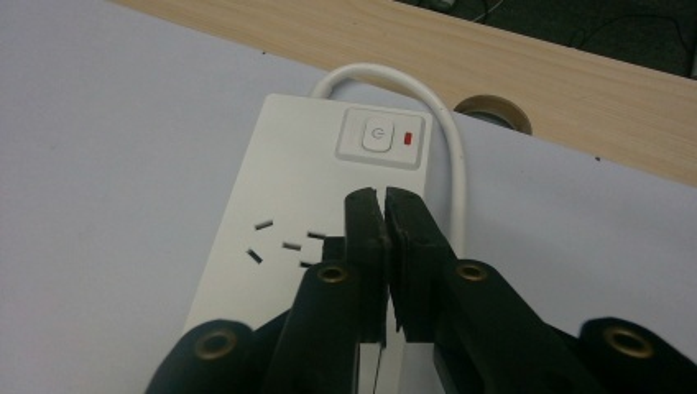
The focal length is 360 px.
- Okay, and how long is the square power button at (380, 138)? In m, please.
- close to 0.037 meters
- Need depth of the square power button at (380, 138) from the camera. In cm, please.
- I'd say 16.4 centimeters.
